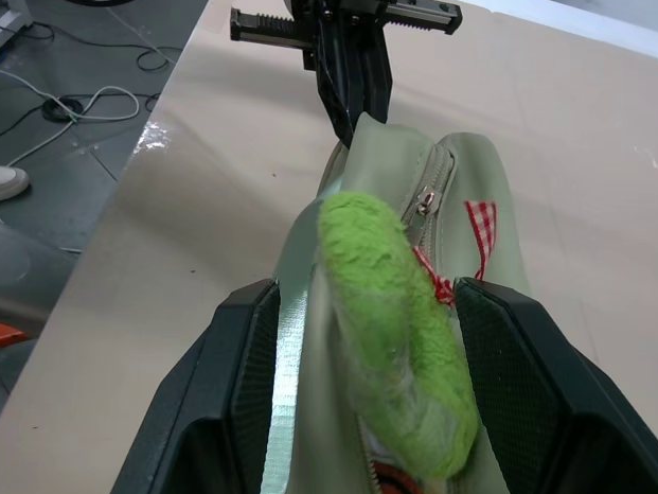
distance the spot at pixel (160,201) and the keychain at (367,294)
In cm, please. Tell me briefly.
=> The distance from the spot at pixel (160,201) to the keychain at (367,294) is 26.5 cm.
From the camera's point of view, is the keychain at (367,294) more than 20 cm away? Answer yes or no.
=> no
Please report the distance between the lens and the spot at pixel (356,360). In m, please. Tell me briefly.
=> The spot at pixel (356,360) is at a depth of 0.091 m.
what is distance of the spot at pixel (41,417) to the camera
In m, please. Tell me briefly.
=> From where the picture was taken, the spot at pixel (41,417) is about 0.220 m away.
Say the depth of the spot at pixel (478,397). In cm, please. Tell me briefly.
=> The z-distance from the camera to the spot at pixel (478,397) is 8.7 cm.
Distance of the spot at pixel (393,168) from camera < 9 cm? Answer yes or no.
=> no
